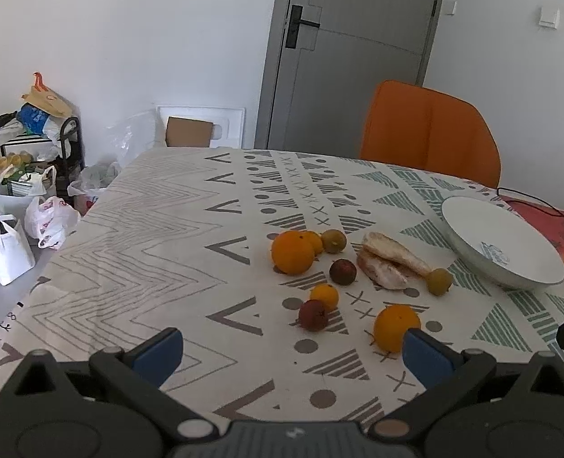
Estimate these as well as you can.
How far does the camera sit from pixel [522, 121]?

roughly 984 mm

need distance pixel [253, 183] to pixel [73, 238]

roughly 252 mm

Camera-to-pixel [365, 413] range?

roughly 196 mm

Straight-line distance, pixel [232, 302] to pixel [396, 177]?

roughly 408 mm

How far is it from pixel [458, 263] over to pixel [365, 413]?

roughly 247 mm

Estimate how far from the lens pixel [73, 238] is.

roughly 309 mm

